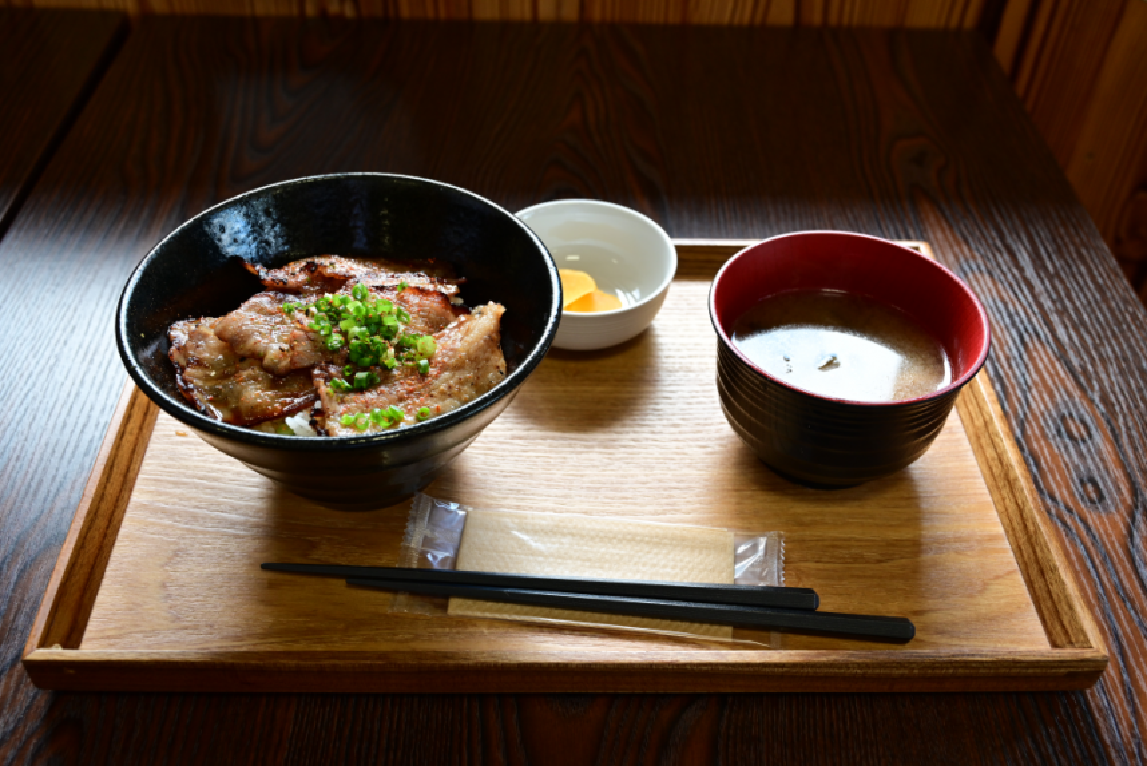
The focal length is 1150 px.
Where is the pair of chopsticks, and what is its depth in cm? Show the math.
Position in the image: (631, 596)
Opposite edges: (268, 564), (915, 628)
Apparent span = sqrt((915 - 268)^2 + (628 - 564)^2) = 650 px
True span: about 25.6 cm
Depth = focal length * true span / apparent span = 1150 * 25.6 / 650 = 45.3 cm
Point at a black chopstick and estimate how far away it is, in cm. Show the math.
Position in the image: (671, 610)
Opposite edges: (350, 582), (912, 630)
Apparent span = sqrt((912 - 350)^2 + (630 - 582)^2) = 564 px
True span: about 21.9 cm
Depth = focal length * true span / apparent span = 1150 * 21.9 / 564 = 44.7 cm
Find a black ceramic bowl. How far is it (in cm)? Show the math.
Position in the image: (344, 230)
Opposite edges: (115, 326), (560, 302)
Apparent span = sqrt((560 - 115)^2 + (326 - 302)^2) = 446 px
True span: about 19.2 cm
Depth = focal length * true span / apparent span = 1150 * 19.2 / 446 = 49.5 cm
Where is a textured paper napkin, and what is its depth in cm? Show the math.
Position in the image: (591, 562)
Opposite edges: (460, 554), (730, 567)
Apparent span = sqrt((730 - 460)^2 + (567 - 554)^2) = 270 px
True span: about 11.2 cm
Depth = focal length * true span / apparent span = 1150 * 11.2 / 270 = 47.7 cm
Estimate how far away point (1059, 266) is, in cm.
67.6
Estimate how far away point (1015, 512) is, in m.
0.495
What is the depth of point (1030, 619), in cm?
46.1
